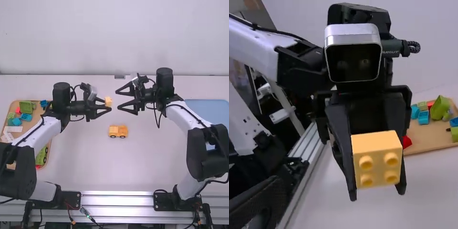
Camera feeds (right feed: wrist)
Q1. Distance, please: fingertips to the yellow block seen at (376, 162).
A. 36 mm
B. 25 mm
A1. B.

